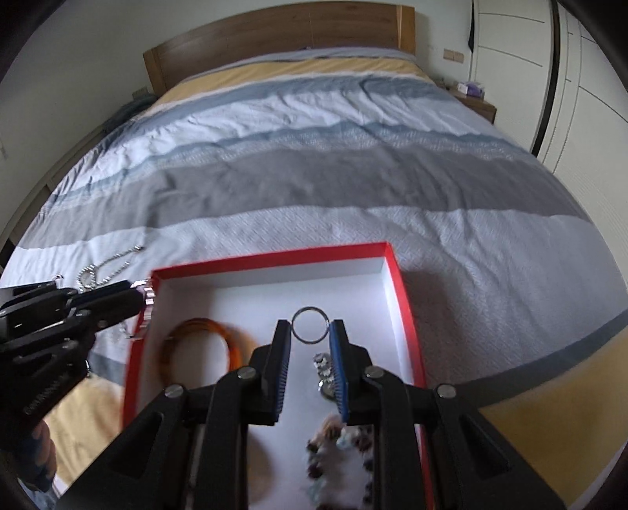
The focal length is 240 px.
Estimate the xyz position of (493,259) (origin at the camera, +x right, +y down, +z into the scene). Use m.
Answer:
(0.185, -0.005, 0.192)

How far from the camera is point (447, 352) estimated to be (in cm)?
15.1

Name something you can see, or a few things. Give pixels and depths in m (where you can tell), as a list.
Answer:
- red-rimmed white tray (274, 257): 0.179 m
- plain silver ring (310, 325)

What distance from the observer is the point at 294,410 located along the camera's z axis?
14.4cm

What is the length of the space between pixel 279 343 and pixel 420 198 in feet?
0.769

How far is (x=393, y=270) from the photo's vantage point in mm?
163

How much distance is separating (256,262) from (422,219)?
0.566 feet

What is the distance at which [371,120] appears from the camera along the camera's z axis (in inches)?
16.15

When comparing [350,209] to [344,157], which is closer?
[350,209]

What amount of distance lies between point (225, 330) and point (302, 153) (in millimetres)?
277

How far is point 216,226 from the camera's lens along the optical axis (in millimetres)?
256

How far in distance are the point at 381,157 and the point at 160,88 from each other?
1.877 meters

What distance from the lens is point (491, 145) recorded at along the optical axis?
0.342m

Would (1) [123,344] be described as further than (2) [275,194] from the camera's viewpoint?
No

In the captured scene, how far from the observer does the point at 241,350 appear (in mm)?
171

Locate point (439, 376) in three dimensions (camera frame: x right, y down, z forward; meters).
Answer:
(0.092, 0.081, 0.142)

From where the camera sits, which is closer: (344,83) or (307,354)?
(307,354)

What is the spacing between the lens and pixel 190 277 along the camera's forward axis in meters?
0.191
